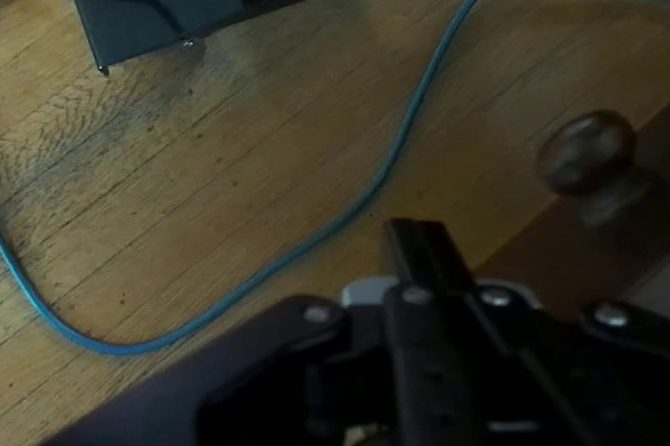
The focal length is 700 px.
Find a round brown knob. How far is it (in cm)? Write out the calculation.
Pixel: (590, 171)
Opposite edges: (565, 195), (635, 134)
Span in the image = √((635 − 565)² + (195 − 134)²) = 93 px
Real span ≈ 2.3 cm
Depth = focal length × real span / span in the image = 700 × 2.3 / 93 = 17.3 cm
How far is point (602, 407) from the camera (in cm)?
9.1
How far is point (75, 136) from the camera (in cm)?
66.6
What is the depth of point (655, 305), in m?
0.141
